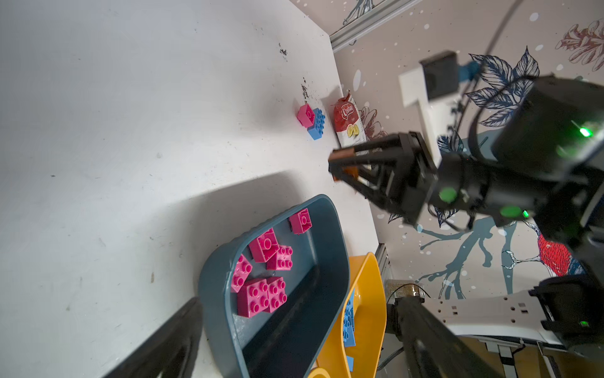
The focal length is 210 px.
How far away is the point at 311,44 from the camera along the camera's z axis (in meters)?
0.579

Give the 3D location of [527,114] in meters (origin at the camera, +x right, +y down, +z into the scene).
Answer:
(0.184, -0.053, 0.172)

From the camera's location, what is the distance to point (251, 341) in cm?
25.5

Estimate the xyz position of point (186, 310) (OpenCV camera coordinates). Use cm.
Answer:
(-4.5, 4.6, 8.2)

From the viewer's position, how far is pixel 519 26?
0.523 metres

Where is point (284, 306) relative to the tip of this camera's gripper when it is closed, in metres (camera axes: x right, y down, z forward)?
(-0.024, 0.117, 0.218)

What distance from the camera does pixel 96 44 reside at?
0.183 m

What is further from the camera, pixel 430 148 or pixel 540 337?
pixel 540 337

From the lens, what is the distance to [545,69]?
1.686 ft

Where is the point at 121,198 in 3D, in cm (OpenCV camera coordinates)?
(-15.2, 1.1, 17.9)

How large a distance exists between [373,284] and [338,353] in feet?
0.796

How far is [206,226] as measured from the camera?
23.8 cm

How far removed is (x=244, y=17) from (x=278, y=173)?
0.253 m

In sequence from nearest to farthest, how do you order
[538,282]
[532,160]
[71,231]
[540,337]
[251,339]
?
[71,231] < [532,160] < [251,339] < [540,337] < [538,282]

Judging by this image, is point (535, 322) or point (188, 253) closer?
point (188, 253)

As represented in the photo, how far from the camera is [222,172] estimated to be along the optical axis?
268mm

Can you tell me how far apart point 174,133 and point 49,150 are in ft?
0.304

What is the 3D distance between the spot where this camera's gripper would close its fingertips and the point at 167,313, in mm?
167

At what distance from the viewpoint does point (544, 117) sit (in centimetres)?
16.1

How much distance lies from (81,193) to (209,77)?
18.7 centimetres

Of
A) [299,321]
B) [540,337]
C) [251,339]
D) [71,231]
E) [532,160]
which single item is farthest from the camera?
[540,337]

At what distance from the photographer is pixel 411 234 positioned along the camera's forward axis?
0.766 m

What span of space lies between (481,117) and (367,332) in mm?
614

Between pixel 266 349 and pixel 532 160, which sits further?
pixel 266 349

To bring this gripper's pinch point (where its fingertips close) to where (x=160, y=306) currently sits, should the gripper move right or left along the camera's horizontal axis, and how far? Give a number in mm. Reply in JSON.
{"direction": "left", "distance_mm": 125}

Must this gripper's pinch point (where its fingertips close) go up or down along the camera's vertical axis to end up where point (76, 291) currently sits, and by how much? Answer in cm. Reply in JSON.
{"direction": "down", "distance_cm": 2.0}

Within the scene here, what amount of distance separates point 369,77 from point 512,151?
638 millimetres
